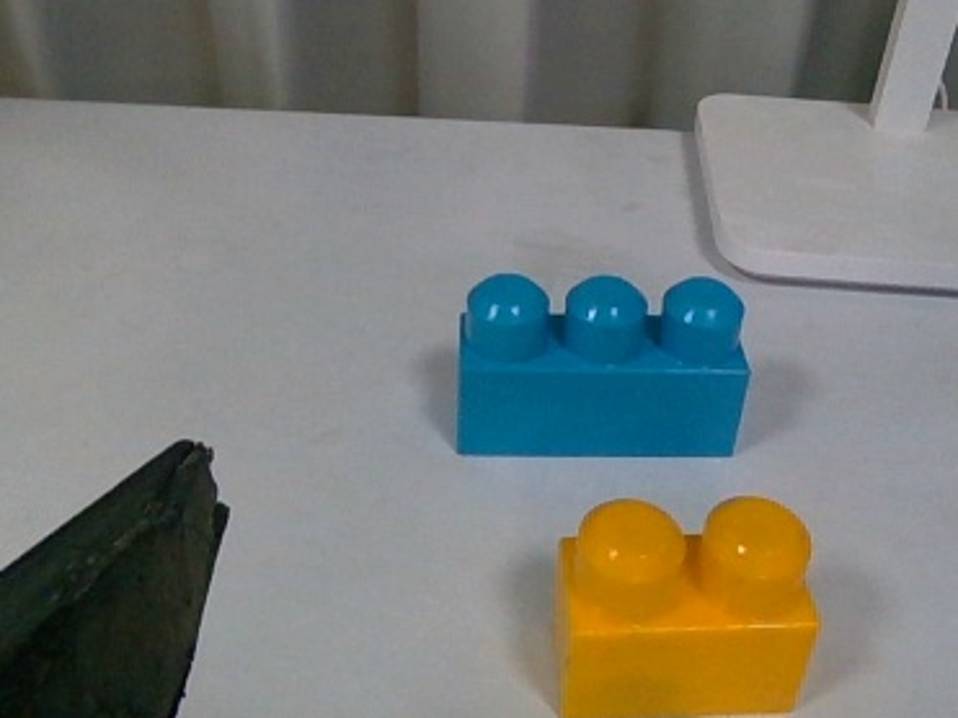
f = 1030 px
Operator: how far ahead of the gripper tips is the block seen at 602,378 along its axis
A rough figure will do.
Robot: 19cm.
